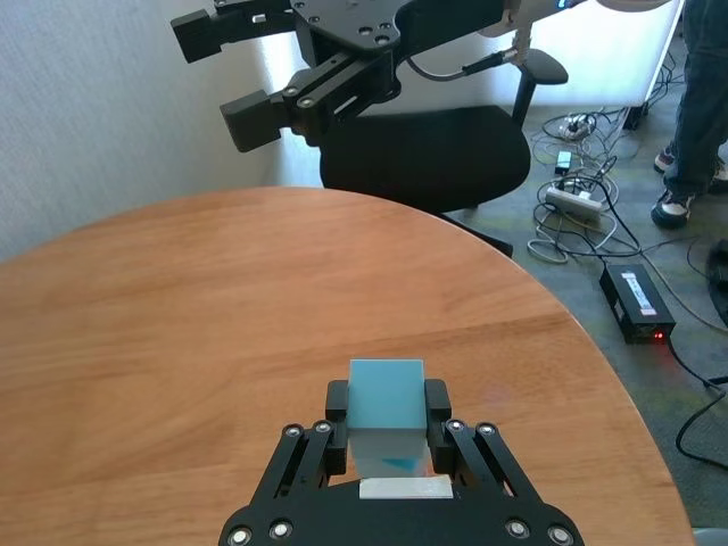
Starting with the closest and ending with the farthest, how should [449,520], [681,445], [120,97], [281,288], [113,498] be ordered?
[449,520]
[113,498]
[281,288]
[120,97]
[681,445]

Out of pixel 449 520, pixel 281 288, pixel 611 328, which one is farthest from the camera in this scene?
pixel 611 328

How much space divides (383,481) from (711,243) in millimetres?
1694

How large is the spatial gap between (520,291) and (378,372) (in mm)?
199

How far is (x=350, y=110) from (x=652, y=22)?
136.8 centimetres

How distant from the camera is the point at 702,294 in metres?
1.250

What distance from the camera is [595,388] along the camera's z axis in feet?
0.893

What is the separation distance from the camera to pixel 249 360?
316 millimetres

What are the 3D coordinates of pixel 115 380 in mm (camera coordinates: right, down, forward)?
(-173, 73, 316)

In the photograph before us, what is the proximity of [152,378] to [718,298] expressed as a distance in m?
1.449

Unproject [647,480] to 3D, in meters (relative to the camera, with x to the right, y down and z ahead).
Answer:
(0.151, 0.106, 0.231)

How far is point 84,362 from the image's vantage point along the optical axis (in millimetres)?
330

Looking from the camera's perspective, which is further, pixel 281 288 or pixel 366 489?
pixel 281 288

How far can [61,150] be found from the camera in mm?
557

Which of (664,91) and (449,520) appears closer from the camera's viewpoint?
(449,520)

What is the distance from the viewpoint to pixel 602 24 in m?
1.158

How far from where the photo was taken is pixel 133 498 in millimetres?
253

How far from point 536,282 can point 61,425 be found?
34.9cm

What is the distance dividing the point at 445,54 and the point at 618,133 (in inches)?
45.85

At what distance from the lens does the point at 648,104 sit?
207.1 centimetres

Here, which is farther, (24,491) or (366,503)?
(24,491)

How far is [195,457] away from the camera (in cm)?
26.7

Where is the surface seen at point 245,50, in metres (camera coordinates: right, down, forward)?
(-0.268, -0.535, 1.044)
